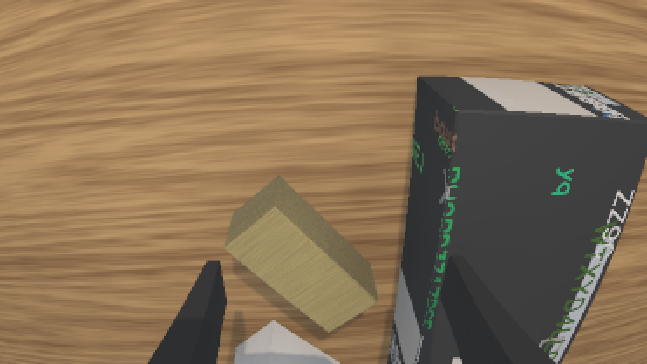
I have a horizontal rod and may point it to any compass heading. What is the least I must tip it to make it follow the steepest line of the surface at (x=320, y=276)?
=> About 0°
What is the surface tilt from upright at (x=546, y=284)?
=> About 90°
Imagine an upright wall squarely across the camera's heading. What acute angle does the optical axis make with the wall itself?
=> About 27°
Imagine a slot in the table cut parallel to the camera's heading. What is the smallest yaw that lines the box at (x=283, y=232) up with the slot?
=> About 36°
